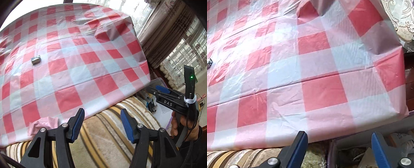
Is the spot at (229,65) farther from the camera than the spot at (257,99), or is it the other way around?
spot at (229,65)

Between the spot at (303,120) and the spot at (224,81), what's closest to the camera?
spot at (303,120)

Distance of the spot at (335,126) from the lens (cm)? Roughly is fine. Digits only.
16

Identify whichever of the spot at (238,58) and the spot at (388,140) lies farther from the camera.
spot at (238,58)

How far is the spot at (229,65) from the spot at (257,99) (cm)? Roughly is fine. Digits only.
14

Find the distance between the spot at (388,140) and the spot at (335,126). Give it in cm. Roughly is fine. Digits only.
15

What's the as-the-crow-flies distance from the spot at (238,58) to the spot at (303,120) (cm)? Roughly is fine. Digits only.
23

